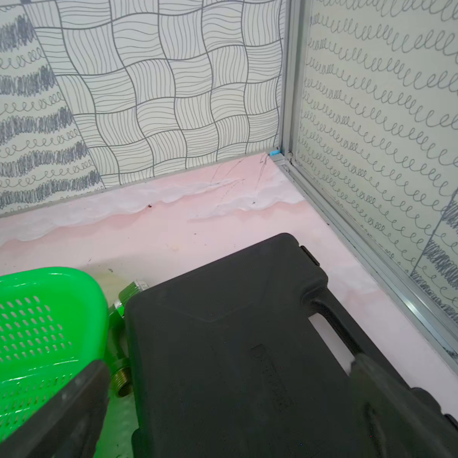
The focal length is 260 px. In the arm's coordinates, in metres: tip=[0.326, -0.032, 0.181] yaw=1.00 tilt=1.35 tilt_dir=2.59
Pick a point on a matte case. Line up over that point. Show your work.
Matte case: pixel (239, 309)
Where the gripper would land: (240, 444)
Error right in the image ≈ 0.002 m
Error up in the image ≈ 0.086 m
Image right, in the arm's axes = (cos(yaw), sin(yaw)) = (cos(1.00), sin(1.00)) = (0.540, 0.841)
Image up, in the arm's axes = (-sin(yaw), cos(yaw)) = (-0.841, 0.540)
Move = error right × image right + error up × image up = 0.002 × (0.540, 0.841) + 0.086 × (-0.841, 0.540) = (-0.071, 0.048) m
New position = tip + move = (0.326, -0.032) + (-0.071, 0.048) = (0.255, 0.016) m
Length of the move = √((-0.071)² + 0.048²) = 0.086 m
Already lined up (within 0.02 m)? 0.086 ≥ 0.02, so no
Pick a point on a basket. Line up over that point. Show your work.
Basket: pixel (29, 278)
Where the gripper would land: (240, 444)
Error right in the image ≈ -0.177 m
Error up in the image ≈ 0.100 m
Image right, in the arm's axes = (cos(yaw), sin(yaw)) = (cos(1.00), sin(1.00)) = (0.540, 0.841)
Image up, in the arm's axes = (-sin(yaw), cos(yaw)) = (-0.841, 0.540)
Move = error right × image right + error up × image up = -0.177 × (0.540, 0.841) + 0.100 × (-0.841, 0.540) = (-0.180, -0.095) m
New position = tip + move = (0.326, -0.032) + (-0.180, -0.095) = (0.146, -0.127) m
Length of the move = √((-0.180)² + (-0.095)²) = 0.204 m
Already lined up (within 0.02 m)? 0.204 ≥ 0.02, so no
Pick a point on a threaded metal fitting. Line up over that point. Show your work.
Threaded metal fitting: pixel (122, 383)
Where the gripper would land: (240, 444)
Error right in the image ≈ -0.106 m
Error up in the image ≈ 0.051 m
Image right, in the arm's axes = (cos(yaw), sin(yaw)) = (cos(1.00), sin(1.00)) = (0.540, 0.841)
Image up, in the arm's axes = (-sin(yaw), cos(yaw)) = (-0.841, 0.540)
Move = error right × image right + error up × image up = -0.106 × (0.540, 0.841) + 0.051 × (-0.841, 0.540) = (-0.100, -0.062) m
New position = tip + move = (0.326, -0.032) + (-0.100, -0.062) = (0.226, -0.094) m
Length of the move = √((-0.100)² + (-0.062)²) = 0.118 m
Already lined up (within 0.02 m)? 0.118 ≥ 0.02, so no
